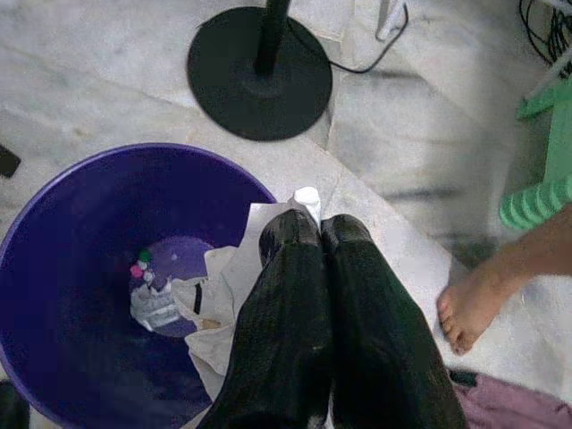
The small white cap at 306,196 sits 0.103 metres from the camera.
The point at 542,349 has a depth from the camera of 0.735 metres.
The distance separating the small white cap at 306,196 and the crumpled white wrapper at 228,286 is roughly 0.037 metres.
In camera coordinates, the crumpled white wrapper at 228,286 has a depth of 0.113 metres.
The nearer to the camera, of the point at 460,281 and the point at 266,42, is the point at 266,42.
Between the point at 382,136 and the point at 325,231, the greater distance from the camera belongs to the point at 382,136.
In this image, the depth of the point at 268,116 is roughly 0.686 metres.
